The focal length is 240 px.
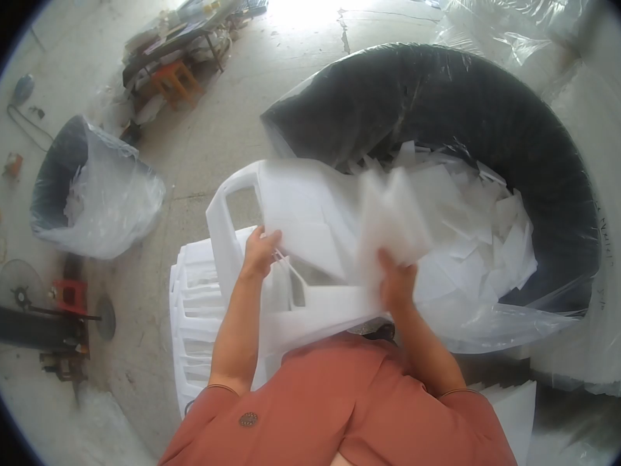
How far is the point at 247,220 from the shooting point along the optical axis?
5.258 ft

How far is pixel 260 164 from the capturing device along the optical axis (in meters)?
0.65

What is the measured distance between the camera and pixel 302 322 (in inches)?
17.70

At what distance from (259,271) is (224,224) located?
0.24 metres

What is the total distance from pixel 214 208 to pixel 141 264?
1.44m

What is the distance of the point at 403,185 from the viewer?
34.3 centimetres

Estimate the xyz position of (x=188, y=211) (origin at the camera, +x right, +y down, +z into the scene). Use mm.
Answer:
(-974, -169, 1714)

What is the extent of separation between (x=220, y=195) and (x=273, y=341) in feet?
1.47

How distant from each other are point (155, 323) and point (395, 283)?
180.6cm

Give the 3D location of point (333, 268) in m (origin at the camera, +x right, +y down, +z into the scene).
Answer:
(0.049, 0.078, 0.519)

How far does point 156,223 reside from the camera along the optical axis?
1679 mm

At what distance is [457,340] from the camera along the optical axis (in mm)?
585

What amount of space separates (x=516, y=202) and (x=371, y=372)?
3.159 ft

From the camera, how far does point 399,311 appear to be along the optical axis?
1.255 feet

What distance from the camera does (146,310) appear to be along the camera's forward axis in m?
1.48

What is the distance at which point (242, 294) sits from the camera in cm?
44.3

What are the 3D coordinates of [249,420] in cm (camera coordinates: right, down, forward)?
(-7.4, 21.2, 20.1)

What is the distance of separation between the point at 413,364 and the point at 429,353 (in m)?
0.04
